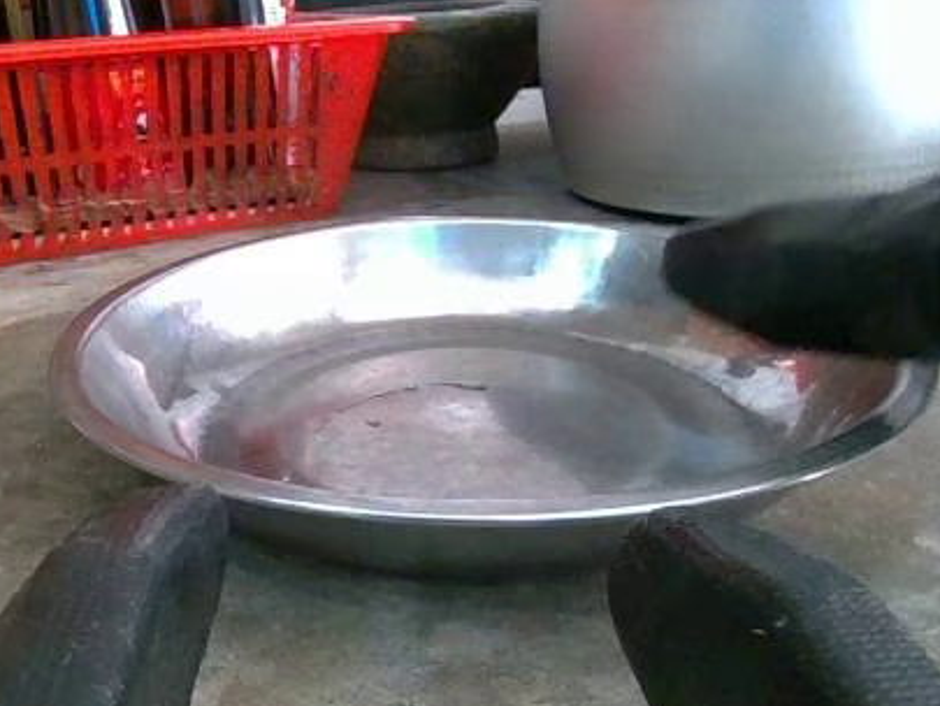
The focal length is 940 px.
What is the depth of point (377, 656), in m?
0.156
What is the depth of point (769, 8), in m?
0.342
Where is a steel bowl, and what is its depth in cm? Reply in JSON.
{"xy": [405, 395], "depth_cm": 24.5}
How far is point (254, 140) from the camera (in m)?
0.407
